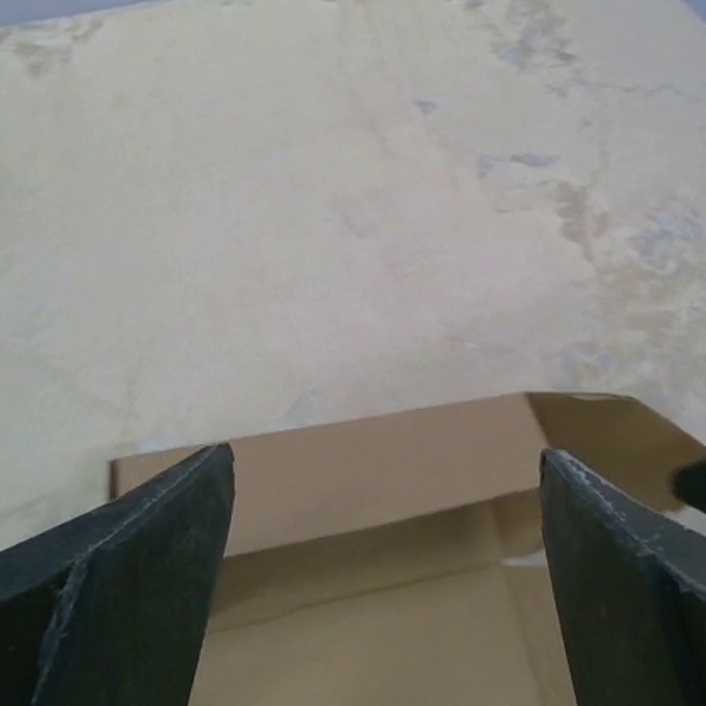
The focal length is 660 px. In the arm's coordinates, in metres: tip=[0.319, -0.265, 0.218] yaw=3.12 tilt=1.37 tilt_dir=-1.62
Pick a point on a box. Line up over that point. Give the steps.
Box: pixel (385, 617)
Spot straight below the gripper: (336, 613)
Gap right in the picture ≈ 0.025 m
Gap up in the picture ≈ -0.001 m
Picture right, in the arm's axes = (cos(yaw), sin(yaw)) = (cos(3.12), sin(3.12)) = (-1.000, 0.022)
Picture up, in the arm's axes = (-sin(yaw), cos(yaw)) = (-0.022, -1.000)
Move = gap right × picture right + gap up × picture up = 0.025 × (-1.000, 0.022) + (-0.001) × (-0.022, -1.000) = (-0.025, 0.002) m
Target = tip + move = (0.319, -0.265) + (-0.025, 0.002) = (0.294, -0.263) m
Length of the move = √((-0.025)² + 0.002²) = 0.025 m
Lined up to begin with (within 0.02 m)? 0.025 ≥ 0.02, so no
